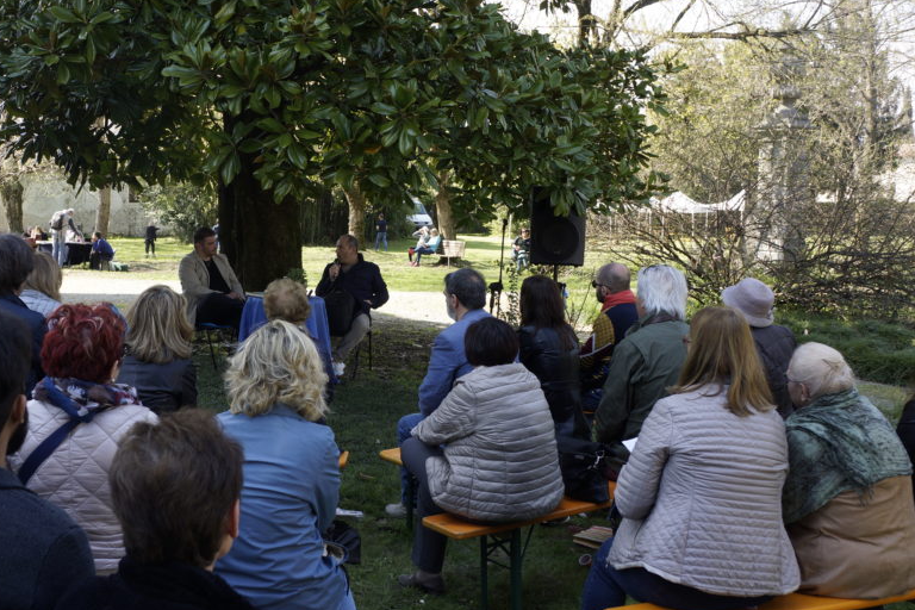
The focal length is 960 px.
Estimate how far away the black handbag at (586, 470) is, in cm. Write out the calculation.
Endpoints: (578, 437), (588, 502)
Physical size ≈ 31.9 cm
Apparent size = √((588 - 578)² + (502 - 437)²) = 66 px
Depth = focal length × physical size / apparent size = 960 × 31.9 / 66 = 464.0 cm
